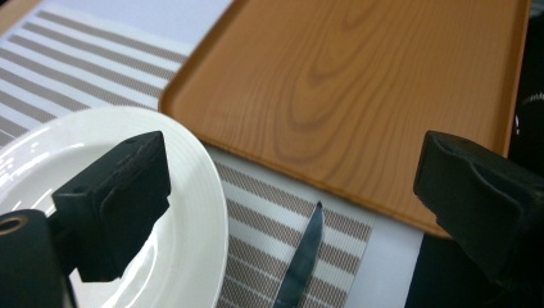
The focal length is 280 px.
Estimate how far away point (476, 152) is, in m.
0.077
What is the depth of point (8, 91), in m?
0.290
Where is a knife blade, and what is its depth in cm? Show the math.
Position in the image: (302, 257)
Opposite edges: (294, 253), (316, 262)
Size in pixels = sqrt((316 - 294)^2 + (262 - 253)^2) = 24 px
Real size: about 1.5 cm
Depth = focal length * real size / size in pixels = 280 * 1.5 / 24 = 17.5 cm
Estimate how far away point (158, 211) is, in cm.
8.5
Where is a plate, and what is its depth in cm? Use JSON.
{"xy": [186, 212], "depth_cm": 18.2}
